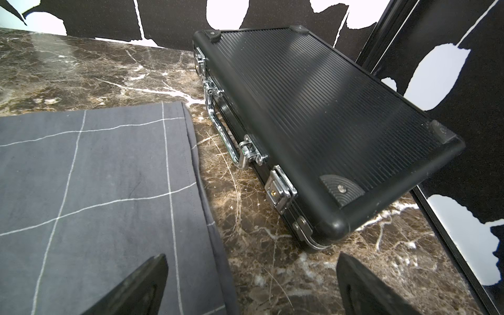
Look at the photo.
Sorting the image centre and the black rigid case at (333, 127) by x descending, which comes first, the object or the centre?
The object
If every pixel's x were replaced by width minus x, which side would the cloth at (104, 202) land on, left or right?
Right
